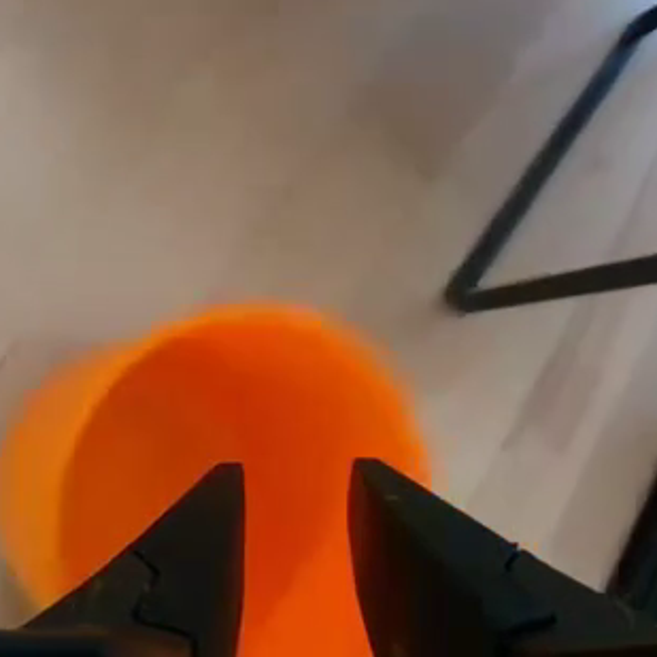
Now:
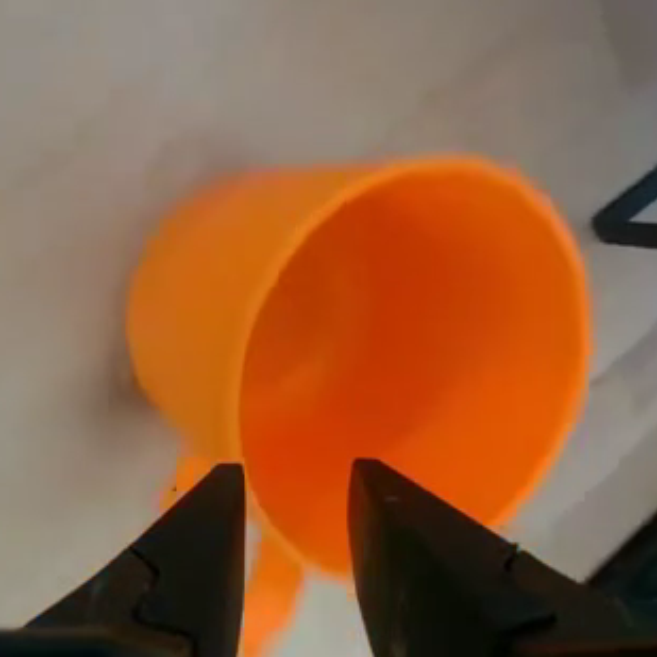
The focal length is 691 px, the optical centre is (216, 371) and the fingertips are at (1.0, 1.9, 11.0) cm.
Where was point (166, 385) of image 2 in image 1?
[36, 559]
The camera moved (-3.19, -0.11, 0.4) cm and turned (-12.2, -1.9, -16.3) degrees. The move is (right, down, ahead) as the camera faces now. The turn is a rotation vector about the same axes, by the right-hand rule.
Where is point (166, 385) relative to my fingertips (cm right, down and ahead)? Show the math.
In image 1: (36, 559)
Lens distortion: small
With the camera's turn undone = (36, 559) rotated by (12.2, 1.9, 16.3) degrees = (41, 356)
Parallax in x = 41 - 166 = -125 px
Pixels from centre = 41 - 216 = -175 px
Depth = (focal length * move right - pixels from centre * move ahead) / parallax = (691 * (-3.19) - (-175) * 0.4) / (-125) = (-2204.29 - (-70)) / (-125) = -2134.29 / (-125) = 17.1 cm
Right of the camera = (x - centre x) * depth / focal length = (166 - 216) * 17.1 / 691 = -1.2 cm
Down from the camera = (y - centre y) * depth / focal length = (385 - 371) * 17.1 / 691 = 0.3 cm
Offset = (right, down, depth) - fingertips = (-1.2, 0.3, 17.1) - (1.0, 1.9, 11.0) = (-2.2, -1.6, 6.1) cm
Would the fingertips close on that exact spot? no
